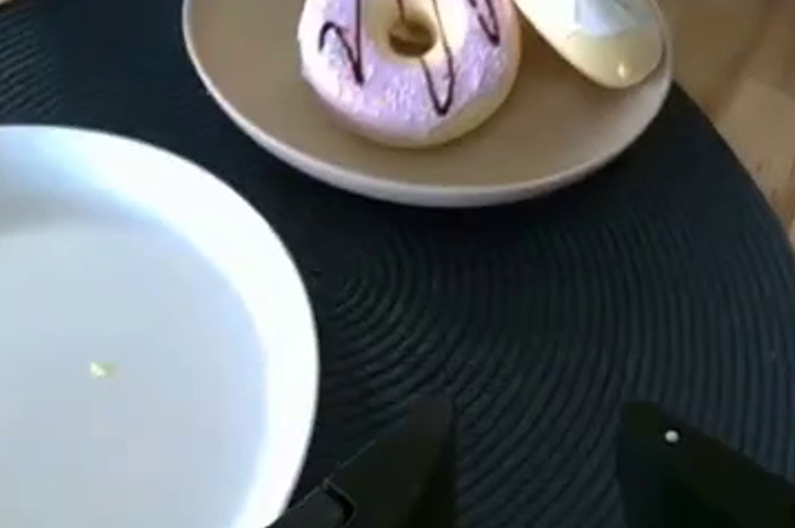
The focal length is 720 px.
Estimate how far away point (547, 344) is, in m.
0.26
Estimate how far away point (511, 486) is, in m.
0.23
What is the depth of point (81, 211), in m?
0.25
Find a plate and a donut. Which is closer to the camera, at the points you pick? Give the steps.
Plate: pixel (45, 351), depth ≈ 22.8 cm
Donut: pixel (409, 27), depth ≈ 28.0 cm
Comparison: 22.8 < 28.0
Answer: plate
